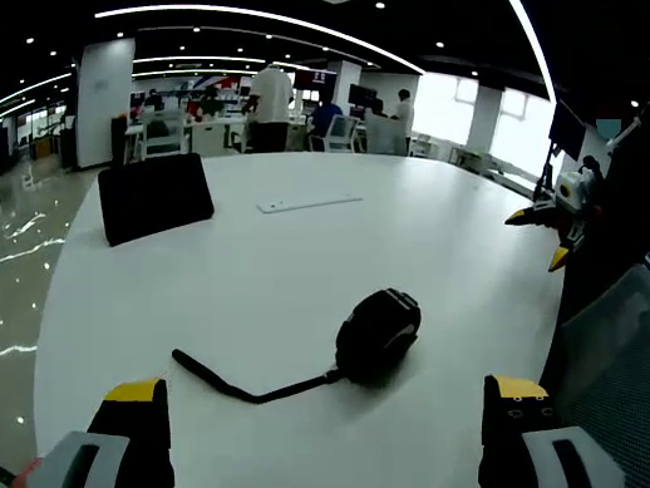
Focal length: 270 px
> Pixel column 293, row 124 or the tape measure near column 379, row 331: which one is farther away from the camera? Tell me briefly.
Pixel column 293, row 124 sits farther back.
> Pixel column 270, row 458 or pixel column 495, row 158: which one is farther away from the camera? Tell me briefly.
Pixel column 495, row 158 sits farther back.
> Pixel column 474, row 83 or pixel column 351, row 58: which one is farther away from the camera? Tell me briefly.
Pixel column 351, row 58 sits farther back.
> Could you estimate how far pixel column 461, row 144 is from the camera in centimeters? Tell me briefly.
Pixel column 461, row 144 sits about 497 cm away.
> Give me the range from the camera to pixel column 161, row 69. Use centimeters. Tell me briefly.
About 443 cm from the camera.
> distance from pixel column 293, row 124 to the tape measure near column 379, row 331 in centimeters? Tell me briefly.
Just about 351 cm.
